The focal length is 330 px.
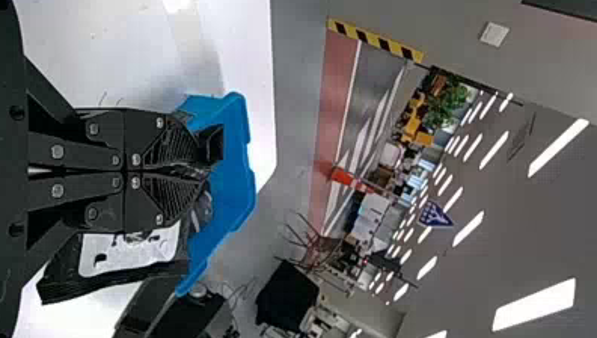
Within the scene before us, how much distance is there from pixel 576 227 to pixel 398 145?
247.29 inches

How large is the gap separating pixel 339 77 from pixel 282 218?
1.774m

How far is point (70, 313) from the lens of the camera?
45.7 cm

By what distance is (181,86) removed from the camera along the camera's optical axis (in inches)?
17.98

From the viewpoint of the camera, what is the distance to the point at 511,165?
520.1 centimetres

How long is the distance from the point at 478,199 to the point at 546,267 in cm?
288.1

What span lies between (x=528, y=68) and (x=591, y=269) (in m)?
1.802

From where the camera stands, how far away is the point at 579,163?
343.5 centimetres

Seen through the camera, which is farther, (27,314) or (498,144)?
(498,144)

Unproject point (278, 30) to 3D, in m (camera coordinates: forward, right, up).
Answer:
(2.077, -0.128, 0.879)

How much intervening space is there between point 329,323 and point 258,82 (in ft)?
24.627

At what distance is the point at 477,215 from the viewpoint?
5556 millimetres

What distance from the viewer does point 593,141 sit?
11.196 feet

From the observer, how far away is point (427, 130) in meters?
9.800

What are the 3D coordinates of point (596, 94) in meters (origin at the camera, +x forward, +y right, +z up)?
(1.928, 1.791, 0.449)

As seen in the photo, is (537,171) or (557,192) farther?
(537,171)

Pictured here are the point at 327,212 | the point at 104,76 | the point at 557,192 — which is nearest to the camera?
the point at 104,76

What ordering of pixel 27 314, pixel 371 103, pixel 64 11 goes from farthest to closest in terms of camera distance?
pixel 371 103, pixel 27 314, pixel 64 11

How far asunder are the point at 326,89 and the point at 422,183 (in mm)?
6977

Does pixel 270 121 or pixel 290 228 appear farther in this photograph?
pixel 290 228

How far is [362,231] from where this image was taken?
859.1 cm

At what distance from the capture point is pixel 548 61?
194.6 centimetres

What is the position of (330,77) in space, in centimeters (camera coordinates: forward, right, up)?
(325.4, 32.4, 91.0)
